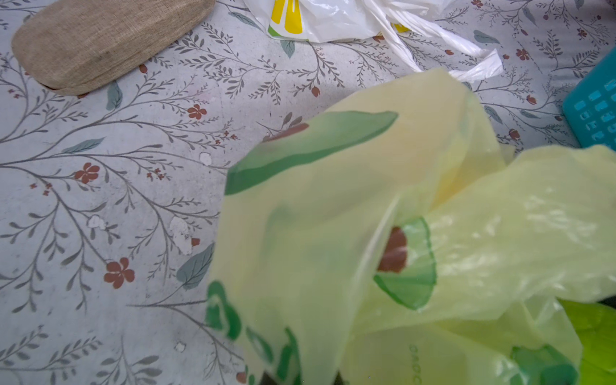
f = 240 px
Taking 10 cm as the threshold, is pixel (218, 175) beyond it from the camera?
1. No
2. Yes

2

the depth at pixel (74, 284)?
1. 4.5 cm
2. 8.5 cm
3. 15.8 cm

3

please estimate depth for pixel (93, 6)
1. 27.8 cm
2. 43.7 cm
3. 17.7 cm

3

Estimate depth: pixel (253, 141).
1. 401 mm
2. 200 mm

2

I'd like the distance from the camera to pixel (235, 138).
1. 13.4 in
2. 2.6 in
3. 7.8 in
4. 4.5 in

3

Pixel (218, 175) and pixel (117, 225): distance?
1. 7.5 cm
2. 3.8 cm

1

